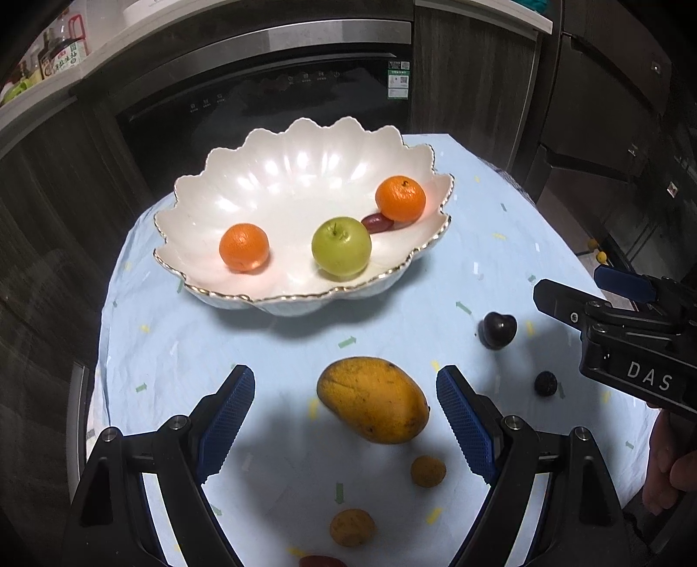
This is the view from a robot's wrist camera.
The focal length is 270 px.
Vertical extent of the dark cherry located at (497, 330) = 2.1 centimeters
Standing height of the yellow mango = 3.2 centimeters
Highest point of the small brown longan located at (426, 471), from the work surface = 1.6 centimeters
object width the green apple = 4.6 centimeters
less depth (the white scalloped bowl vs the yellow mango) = the yellow mango
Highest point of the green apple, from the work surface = 4.9 centimeters
